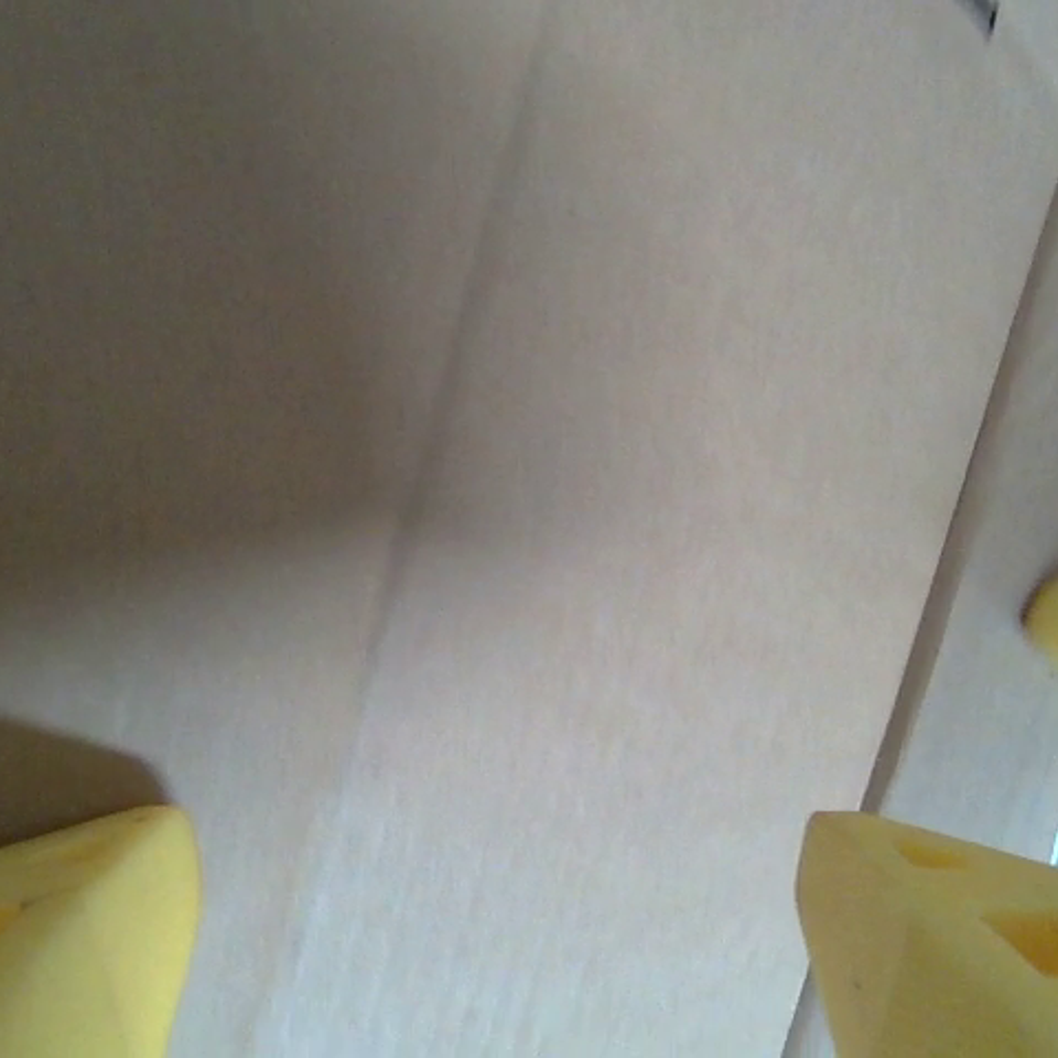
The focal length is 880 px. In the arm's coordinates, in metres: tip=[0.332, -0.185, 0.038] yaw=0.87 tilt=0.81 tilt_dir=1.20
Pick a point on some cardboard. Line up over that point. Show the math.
Cardboard: pixel (408, 424)
Going straight down, the gripper lands at: (350, 767)
Gap right in the picture: about 0.012 m
Gap up in the picture: about 0.044 m
Picture right, in the arm's axes = (cos(yaw), sin(yaw)) = (cos(0.87), sin(0.87)) = (0.645, 0.764)
Picture up, in the arm's axes = (-sin(yaw), cos(yaw)) = (-0.764, 0.645)
Move = gap right * picture right + gap up * picture up = 0.012 * (0.645, 0.764) + 0.044 * (-0.764, 0.645) = (-0.026, 0.038) m
Target = tip + move = (0.332, -0.185) + (-0.026, 0.038) = (0.306, -0.147) m
Distance to move = sqrt((-0.026)^2 + 0.038^2) = 0.046 m
Lined up already (within 0.02 m)? 0.046 >= 0.02, so no
